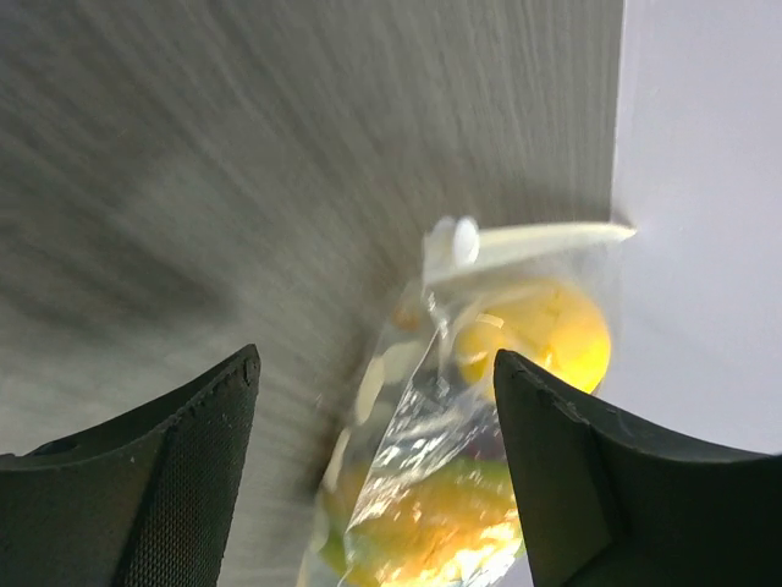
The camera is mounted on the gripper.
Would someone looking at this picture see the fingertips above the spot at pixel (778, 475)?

Yes.

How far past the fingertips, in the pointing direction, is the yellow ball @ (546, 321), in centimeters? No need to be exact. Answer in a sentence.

Along where the gripper points, the separation between its tips and the yellow ball @ (546, 321) is 5 cm.

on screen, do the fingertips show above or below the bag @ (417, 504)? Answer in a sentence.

The fingertips appear above the bag @ (417, 504) in the photo.

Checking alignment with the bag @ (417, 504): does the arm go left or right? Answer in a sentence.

Aligning the TCP with the bag @ (417, 504) requires a shift to the right.

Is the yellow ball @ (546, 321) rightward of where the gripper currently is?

yes

